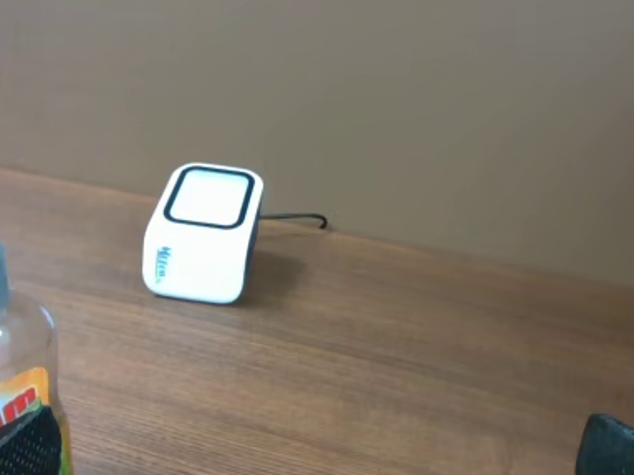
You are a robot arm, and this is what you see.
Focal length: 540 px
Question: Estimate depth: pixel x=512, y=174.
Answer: About 0.576 m

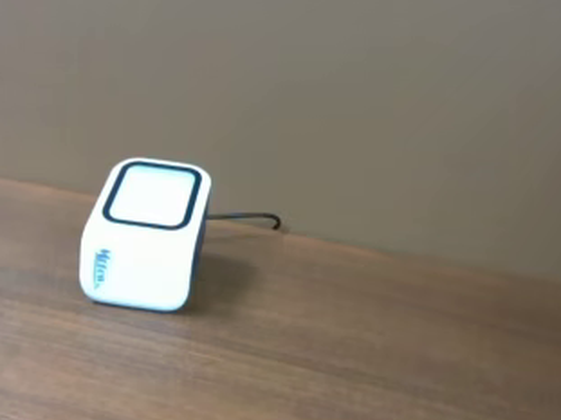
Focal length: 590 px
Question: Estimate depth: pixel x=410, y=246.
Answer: About 0.626 m

